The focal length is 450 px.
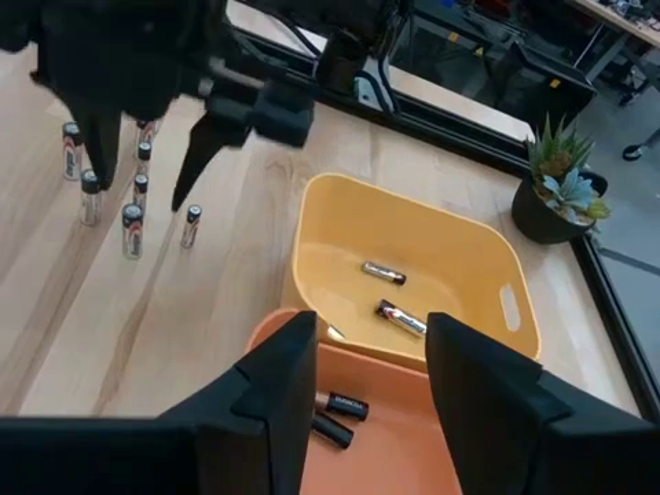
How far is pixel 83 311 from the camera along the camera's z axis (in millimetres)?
299

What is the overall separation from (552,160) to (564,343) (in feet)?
0.679

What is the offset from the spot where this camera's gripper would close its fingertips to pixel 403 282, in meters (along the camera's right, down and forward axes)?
(0.058, 0.014, 0.309)

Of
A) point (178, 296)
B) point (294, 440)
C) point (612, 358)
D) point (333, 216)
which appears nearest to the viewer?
point (294, 440)

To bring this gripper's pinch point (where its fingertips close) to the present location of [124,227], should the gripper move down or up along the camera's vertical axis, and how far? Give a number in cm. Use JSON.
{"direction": "up", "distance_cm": 3.3}

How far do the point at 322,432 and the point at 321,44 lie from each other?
1.667 feet

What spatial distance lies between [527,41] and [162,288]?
294.6cm

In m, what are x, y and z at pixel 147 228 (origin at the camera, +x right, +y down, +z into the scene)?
(-0.147, -0.015, 0.359)

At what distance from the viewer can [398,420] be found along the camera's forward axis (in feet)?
1.091

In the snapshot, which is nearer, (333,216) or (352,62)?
(333,216)

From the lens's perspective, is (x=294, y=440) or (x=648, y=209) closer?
(x=294, y=440)

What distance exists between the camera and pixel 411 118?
0.599 m

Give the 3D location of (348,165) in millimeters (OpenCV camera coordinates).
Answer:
(21, -94, 514)

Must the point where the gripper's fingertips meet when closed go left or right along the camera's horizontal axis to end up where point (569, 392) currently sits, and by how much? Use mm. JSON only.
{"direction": "right", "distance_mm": 25}

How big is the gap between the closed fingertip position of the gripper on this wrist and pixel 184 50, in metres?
0.181

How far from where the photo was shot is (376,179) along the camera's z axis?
20.41 inches

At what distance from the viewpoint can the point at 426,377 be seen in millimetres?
315

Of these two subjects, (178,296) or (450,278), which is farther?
(450,278)

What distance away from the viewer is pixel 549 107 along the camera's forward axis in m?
2.220

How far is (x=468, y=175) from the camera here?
0.600m

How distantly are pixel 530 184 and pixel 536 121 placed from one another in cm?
201.2

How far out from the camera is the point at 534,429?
0.060m

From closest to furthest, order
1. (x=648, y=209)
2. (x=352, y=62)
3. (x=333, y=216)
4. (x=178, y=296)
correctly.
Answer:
(x=178, y=296)
(x=333, y=216)
(x=352, y=62)
(x=648, y=209)

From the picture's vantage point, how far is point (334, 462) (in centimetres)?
29.7

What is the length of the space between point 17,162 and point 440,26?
206.1 cm

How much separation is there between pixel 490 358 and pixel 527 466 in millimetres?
20

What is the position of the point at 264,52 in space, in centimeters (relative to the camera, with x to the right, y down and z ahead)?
(-8.4, -25.0, 57.2)
